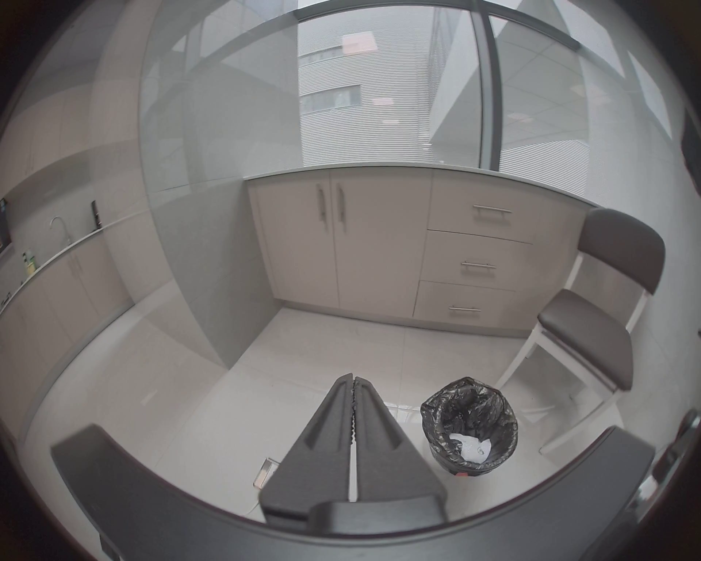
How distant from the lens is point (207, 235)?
0.616m

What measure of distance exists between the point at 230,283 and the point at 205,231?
264mm

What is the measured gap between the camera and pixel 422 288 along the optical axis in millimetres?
801

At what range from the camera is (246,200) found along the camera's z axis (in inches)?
30.76

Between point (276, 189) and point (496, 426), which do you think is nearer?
point (496, 426)

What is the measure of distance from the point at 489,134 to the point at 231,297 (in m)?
1.546

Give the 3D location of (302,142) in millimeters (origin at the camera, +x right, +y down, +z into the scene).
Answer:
(-326, -943, 1093)

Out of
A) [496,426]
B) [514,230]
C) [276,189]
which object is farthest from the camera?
[276,189]

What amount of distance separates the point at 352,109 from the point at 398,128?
308mm

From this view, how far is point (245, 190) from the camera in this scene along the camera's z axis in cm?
76.1

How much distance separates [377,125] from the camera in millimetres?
916

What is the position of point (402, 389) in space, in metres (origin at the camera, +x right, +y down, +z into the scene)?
(0.211, 0.445, 0.690)

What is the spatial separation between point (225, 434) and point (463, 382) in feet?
2.787

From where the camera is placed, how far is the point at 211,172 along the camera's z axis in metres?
0.565

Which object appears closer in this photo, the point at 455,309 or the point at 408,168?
the point at 408,168

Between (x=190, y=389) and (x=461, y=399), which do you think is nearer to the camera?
(x=461, y=399)

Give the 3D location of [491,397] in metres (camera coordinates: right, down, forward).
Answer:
(0.389, 0.323, 0.390)

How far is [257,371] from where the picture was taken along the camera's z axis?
0.772m

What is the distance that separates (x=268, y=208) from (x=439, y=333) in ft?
3.512

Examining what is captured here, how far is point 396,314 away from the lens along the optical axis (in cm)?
91.0

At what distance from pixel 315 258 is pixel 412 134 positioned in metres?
0.900

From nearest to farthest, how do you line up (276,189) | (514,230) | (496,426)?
(496,426)
(514,230)
(276,189)

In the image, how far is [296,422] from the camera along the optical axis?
58.3 cm
